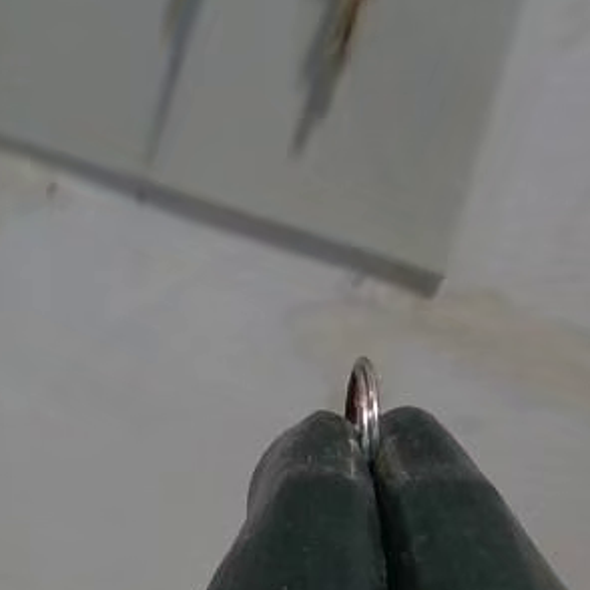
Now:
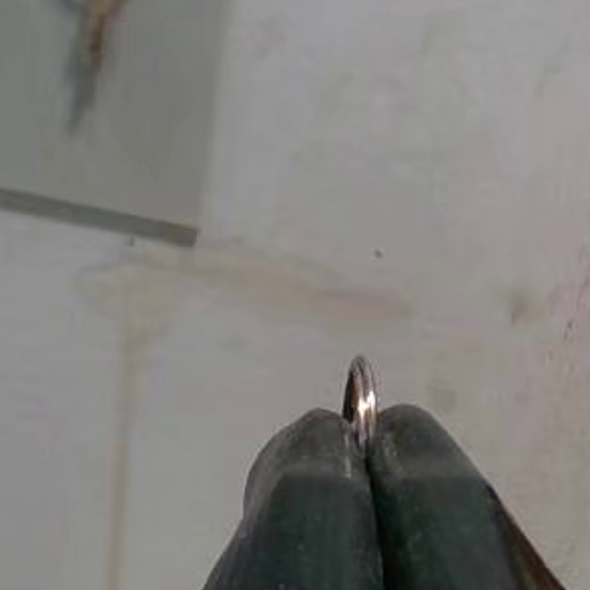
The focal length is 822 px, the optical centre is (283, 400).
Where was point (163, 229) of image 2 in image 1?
[400, 270]
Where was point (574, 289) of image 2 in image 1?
out of view
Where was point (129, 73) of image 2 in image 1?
[382, 68]
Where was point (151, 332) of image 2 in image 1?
hidden
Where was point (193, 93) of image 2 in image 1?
[463, 98]
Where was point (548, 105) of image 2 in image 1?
out of view
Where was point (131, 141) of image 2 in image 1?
[374, 156]
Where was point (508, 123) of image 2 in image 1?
out of view
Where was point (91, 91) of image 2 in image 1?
[331, 89]
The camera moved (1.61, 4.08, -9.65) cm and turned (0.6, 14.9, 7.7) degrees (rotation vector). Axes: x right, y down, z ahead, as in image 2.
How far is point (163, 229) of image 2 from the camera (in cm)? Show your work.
In image 1: (400, 270)
Lens distortion: small
Without the rotation = (400, 270) rotated by (-0.6, -14.9, -7.7) degrees = (168, 279)
Parallax in y = 279 - 229 = 50 px
Pixels from centre = 279 - 400 = -121 px
Depth = (focal length * move down - pixels from centre * move ahead) / parallax = (822 * 4.08 - (-121) * (-9.65)) / 50 = (3353.76 - 1167.65) / 50 = 2186.11 / 50 = 43.7 cm
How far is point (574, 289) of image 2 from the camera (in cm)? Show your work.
In image 1: out of view, so can't triangulate
Estimated depth: about 42.0 cm
